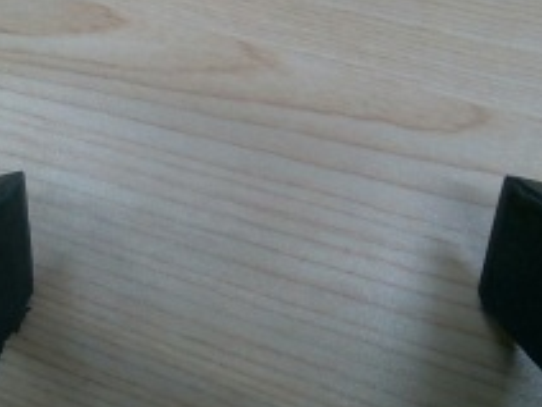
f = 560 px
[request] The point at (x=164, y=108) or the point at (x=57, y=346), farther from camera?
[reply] the point at (x=164, y=108)
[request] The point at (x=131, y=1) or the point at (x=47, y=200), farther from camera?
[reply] the point at (x=131, y=1)
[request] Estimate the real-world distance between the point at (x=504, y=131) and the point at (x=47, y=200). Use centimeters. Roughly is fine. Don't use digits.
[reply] ten centimetres
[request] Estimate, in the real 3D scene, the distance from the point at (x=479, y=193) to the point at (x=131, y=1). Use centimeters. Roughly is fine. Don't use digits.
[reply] nine centimetres
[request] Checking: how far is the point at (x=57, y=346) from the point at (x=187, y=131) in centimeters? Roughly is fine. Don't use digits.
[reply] five centimetres
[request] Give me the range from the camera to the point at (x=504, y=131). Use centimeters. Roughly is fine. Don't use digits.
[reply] twelve centimetres
